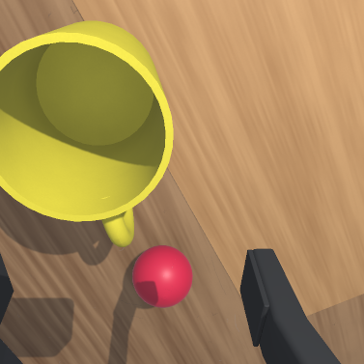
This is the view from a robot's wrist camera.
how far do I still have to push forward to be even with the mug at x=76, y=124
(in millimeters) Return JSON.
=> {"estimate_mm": 122}
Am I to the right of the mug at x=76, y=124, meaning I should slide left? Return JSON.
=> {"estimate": true}
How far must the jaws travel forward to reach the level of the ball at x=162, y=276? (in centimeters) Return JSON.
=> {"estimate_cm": 8.0}
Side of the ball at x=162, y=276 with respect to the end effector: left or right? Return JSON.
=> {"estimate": "right"}
